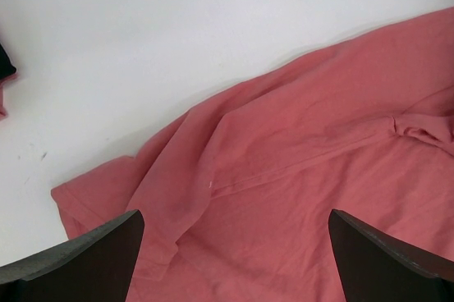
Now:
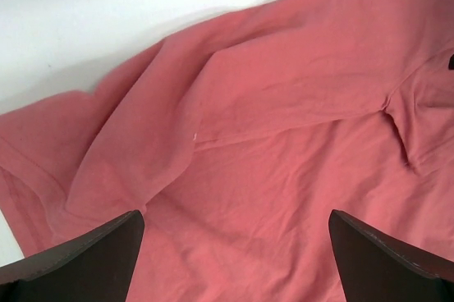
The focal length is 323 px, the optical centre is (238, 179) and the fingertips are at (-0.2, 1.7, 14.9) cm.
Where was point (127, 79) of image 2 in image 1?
[160, 144]
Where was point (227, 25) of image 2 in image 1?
[238, 92]
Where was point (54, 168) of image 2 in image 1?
[108, 217]
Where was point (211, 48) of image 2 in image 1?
[224, 111]
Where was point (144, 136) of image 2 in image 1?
[170, 187]
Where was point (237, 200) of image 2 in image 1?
[259, 239]
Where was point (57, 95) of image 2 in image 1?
[110, 161]
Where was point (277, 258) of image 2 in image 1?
[301, 294]
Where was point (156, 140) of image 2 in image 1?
[181, 190]
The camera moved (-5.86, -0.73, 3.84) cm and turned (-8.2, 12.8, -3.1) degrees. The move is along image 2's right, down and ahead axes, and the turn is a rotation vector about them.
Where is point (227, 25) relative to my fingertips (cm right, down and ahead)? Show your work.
In image 1: (238, 92)
Lens distortion: small
Without the rotation = (238, 92) rotated by (8.2, -12.8, 3.1) degrees = (169, 35)
Parallax in x = 169 - 227 = -58 px
Pixels from centre = 169 - 238 = -69 px
Depth = (focal length * move right - pixels from centre * move ahead) / parallax = (323 * (-5.86) - (-69) * 3.84) / (-58) = (-1892.78 - (-264.96)) / (-58) = -1627.82 / (-58) = 28.1 cm
Right of the camera = (x - centre x) * depth / focal length = (227 - 238) * 28.1 / 323 = -1.0 cm
Down from the camera = (y - centre y) * depth / focal length = (25 - 179) * 28.1 / 323 = -13.4 cm
Offset = (right, down, depth) - fingertips = (-1.0, -13.4, 28.1) - (-0.2, 1.7, 14.9) = (-0.8, -15.1, 13.2) cm
Would the fingertips close on that exact spot? no
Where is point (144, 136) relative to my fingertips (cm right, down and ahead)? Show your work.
In image 1: (170, 187)
Lens distortion: small
Without the rotation = (170, 187) rotated by (8.2, -12.8, 3.1) degrees = (89, 133)
Parallax in x = 89 - 144 = -55 px
Pixels from centre = 89 - 238 = -149 px
Depth = (focal length * move right - pixels from centre * move ahead) / parallax = (323 * (-5.86) - (-149) * 3.84) / (-55) = (-1892.78 - (-572.16)) / (-55) = -1320.62 / (-55) = 24.0 cm
Right of the camera = (x - centre x) * depth / focal length = (144 - 238) * 24.0 / 323 = -7.0 cm
Down from the camera = (y - centre y) * depth / focal length = (136 - 179) * 24.0 / 323 = -3.2 cm
Offset = (right, down, depth) - fingertips = (-7.0, -3.2, 24.0) - (-0.2, 1.7, 14.9) = (-6.8, -4.9, 9.1) cm
Would the fingertips close on that exact spot? no
